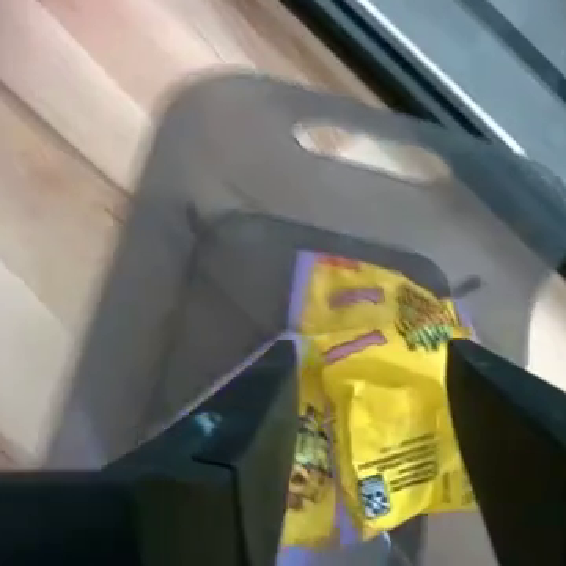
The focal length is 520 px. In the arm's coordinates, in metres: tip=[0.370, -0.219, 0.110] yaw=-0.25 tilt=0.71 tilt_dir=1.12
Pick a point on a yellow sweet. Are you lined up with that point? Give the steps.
Yellow sweet: at (379, 385)
Going straight down, the gripper lands at: (329, 404)
Error right in the image ≈ 0.017 m
Error up in the image ≈ 0.006 m
Image right, in the arm's axes = (cos(yaw), sin(yaw)) = (cos(-0.25), sin(-0.25)) = (0.969, -0.247)
Image up, in the arm's axes = (-sin(yaw), cos(yaw)) = (0.247, 0.969)
Move = error right · image right + error up · image up = 0.017 · (0.969, -0.247) + 0.006 · (0.247, 0.969) = (0.018, 0.002) m
Target = tip + move = (0.370, -0.219) + (0.018, 0.002) = (0.388, -0.217) m
Distance to move = √(0.018² + 0.002²) = 0.018 m
Lined up (within 0.02 m)? 0.018 < 0.02, so yes
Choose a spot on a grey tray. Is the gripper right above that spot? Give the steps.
Grey tray: at (153, 283)
Going straight down, the gripper lands at: (329, 404)
Error right in the image ≈ -0.071 m
Error up in the image ≈ 0.052 m
Image right, in the arm's axes = (cos(yaw), sin(yaw)) = (cos(-0.25), sin(-0.25)) = (0.969, -0.247)
Image up, in the arm's axes = (-sin(yaw), cos(yaw)) = (0.247, 0.969)
Move = error right · image right + error up · image up = -0.071 · (0.969, -0.247) + 0.052 · (0.247, 0.969) = (-0.056, 0.068) m
Target = tip + move = (0.370, -0.219) + (-0.056, 0.068) = (0.314, -0.151) m
Distance to move = √((-0.056)² + 0.068²) = 0.088 m
Lined up (within 0.02 m)? 0.088 ≥ 0.02, so no
